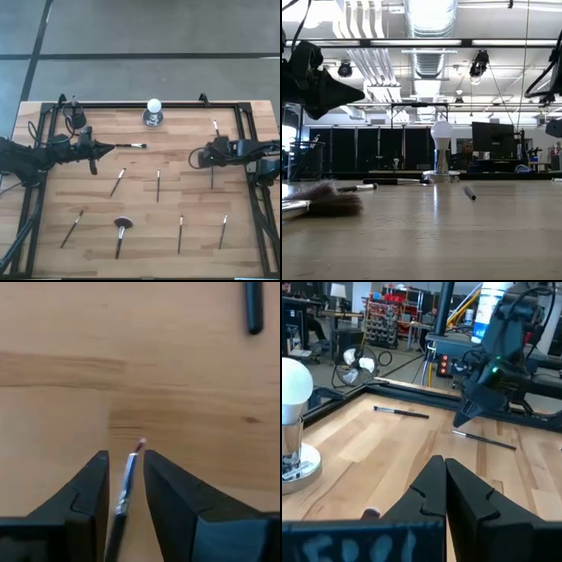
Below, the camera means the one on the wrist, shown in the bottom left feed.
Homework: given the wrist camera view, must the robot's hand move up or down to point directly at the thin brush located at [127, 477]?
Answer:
down
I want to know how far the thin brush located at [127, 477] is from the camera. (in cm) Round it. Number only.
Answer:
13
